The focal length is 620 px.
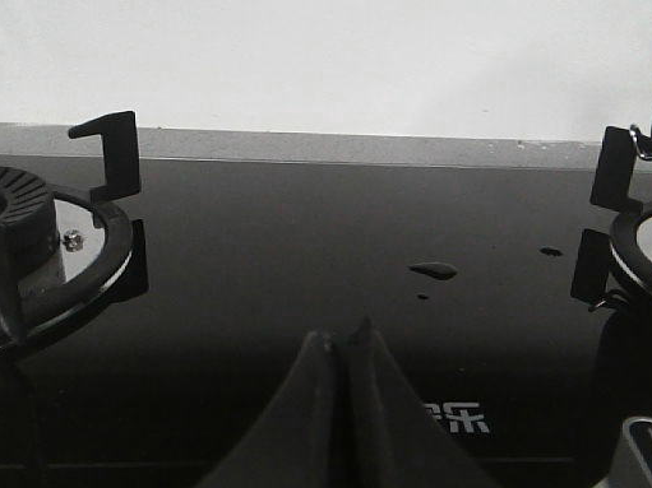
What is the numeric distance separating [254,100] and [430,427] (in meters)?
0.49

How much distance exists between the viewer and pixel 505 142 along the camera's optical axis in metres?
0.56

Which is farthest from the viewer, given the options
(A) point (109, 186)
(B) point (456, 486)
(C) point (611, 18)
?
(C) point (611, 18)

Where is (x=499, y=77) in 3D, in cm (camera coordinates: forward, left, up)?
(54.3, -15.4, 14.8)

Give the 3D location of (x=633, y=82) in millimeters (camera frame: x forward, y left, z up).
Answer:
(554, -279, 147)

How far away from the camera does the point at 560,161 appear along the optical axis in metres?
0.51

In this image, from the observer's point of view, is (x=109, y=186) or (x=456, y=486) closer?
(x=456, y=486)

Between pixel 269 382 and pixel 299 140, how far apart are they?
320 mm

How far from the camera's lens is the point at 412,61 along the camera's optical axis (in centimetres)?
53.2

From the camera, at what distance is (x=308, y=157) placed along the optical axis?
488 mm

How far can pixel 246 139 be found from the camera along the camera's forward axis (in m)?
0.53

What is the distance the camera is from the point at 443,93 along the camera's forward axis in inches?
21.51

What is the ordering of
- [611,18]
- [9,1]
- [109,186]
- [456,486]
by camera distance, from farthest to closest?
[611,18] > [9,1] > [109,186] > [456,486]

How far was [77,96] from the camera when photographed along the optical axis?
0.53m

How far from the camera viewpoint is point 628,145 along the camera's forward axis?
14.05 inches

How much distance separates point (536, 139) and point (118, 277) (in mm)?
413

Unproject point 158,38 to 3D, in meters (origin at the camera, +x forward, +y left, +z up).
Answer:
(0.510, 0.138, 0.169)

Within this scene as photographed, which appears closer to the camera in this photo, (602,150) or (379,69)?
(602,150)

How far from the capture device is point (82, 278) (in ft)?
0.96

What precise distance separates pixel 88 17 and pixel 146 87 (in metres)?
0.07

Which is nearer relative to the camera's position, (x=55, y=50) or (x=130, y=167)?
(x=130, y=167)

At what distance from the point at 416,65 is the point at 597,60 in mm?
163

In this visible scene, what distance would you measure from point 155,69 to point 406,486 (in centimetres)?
51.1
